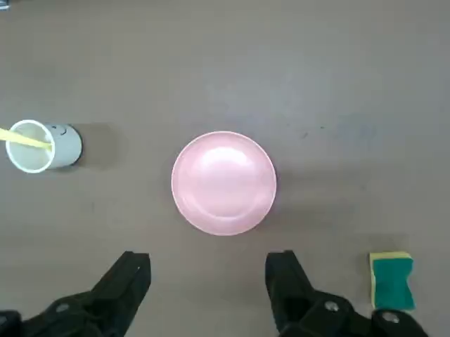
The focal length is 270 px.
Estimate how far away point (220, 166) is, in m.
0.528
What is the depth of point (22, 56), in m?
0.549
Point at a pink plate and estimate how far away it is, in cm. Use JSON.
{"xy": [223, 179], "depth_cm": 53.0}
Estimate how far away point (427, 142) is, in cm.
47.9
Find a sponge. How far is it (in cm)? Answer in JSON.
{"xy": [391, 267], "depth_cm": 49.2}
